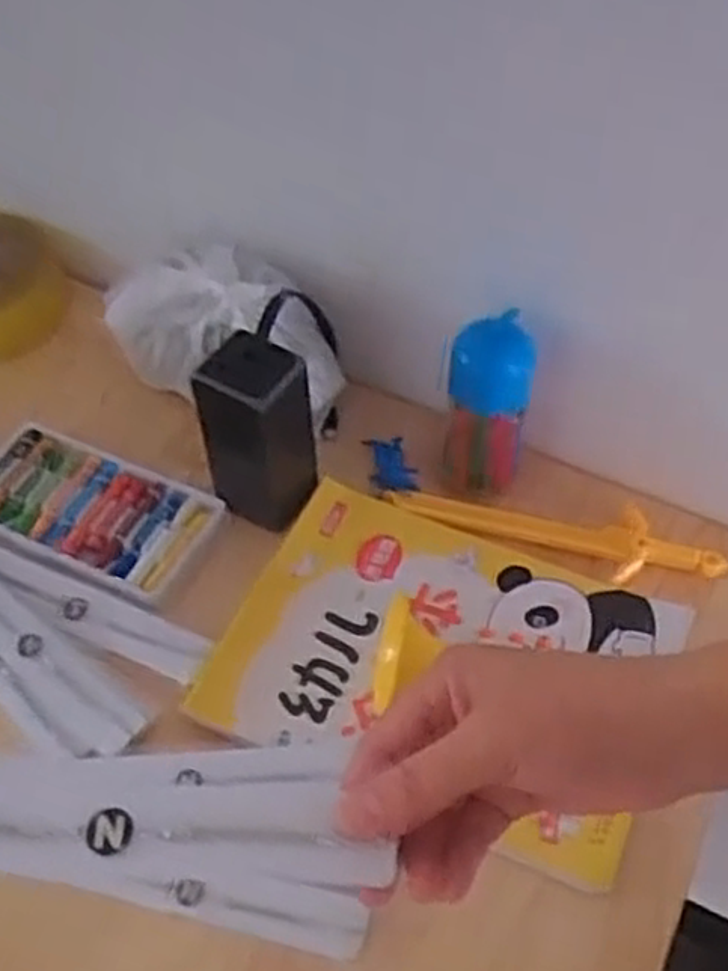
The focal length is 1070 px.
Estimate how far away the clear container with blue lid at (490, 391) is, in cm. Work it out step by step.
Edge pixels: (496, 315), (479, 497)
Real size: about 11.5 cm
Size in pixels = sqrt((496 - 479)^2 + (497 - 315)^2) = 183 px
Depth = focal length * real size / size in pixels = 1070 * 11.5 / 183 = 67.2 cm
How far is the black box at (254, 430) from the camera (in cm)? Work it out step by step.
Edge pixels: (245, 330), (269, 531)
Real size: about 12.5 cm
Size in pixels = sqrt((269 - 245)^2 + (531 - 330)^2) = 202 px
Depth = focal length * real size / size in pixels = 1070 * 12.5 / 202 = 66.2 cm
